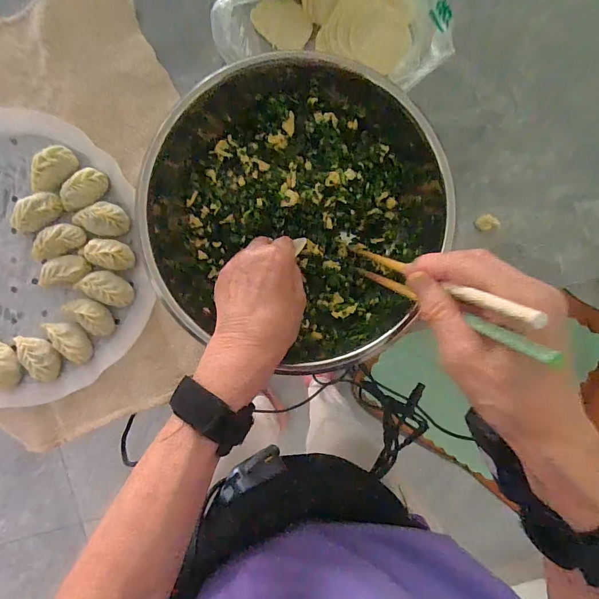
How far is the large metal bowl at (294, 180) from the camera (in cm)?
34.1
